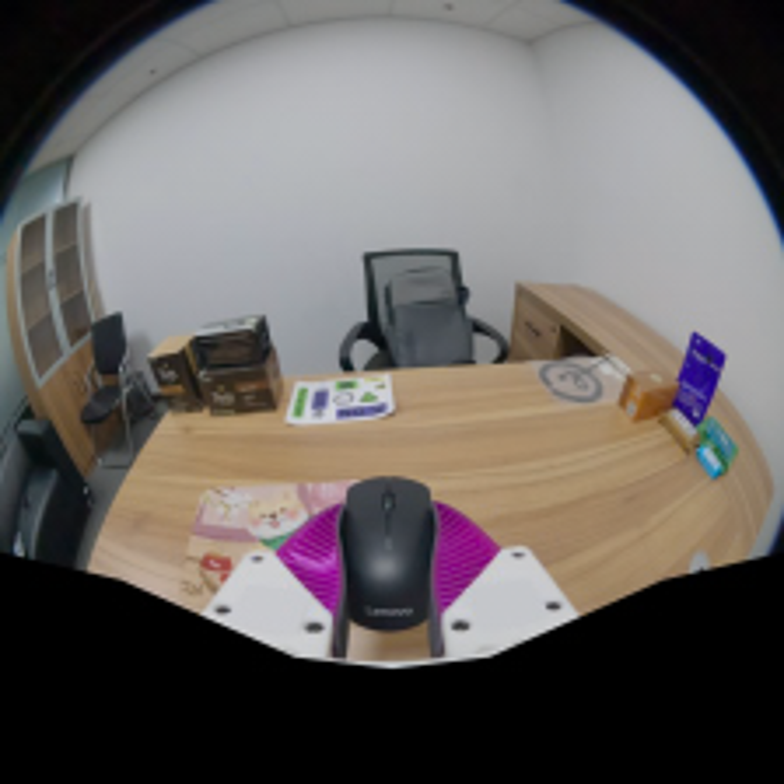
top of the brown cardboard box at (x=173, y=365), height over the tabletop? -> It reaches 5.8 inches.
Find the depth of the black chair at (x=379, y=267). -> The depth is 48.7 inches.
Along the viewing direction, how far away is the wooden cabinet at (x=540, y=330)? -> It's about 45.5 inches away.
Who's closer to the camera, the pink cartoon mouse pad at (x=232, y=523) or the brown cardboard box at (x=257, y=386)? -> The pink cartoon mouse pad is nearer.
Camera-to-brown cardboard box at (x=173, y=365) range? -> About 19.2 inches.
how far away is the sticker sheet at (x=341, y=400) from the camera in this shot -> Its depth is about 22.8 inches.
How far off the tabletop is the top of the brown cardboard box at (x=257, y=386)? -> It reaches 3.4 inches.
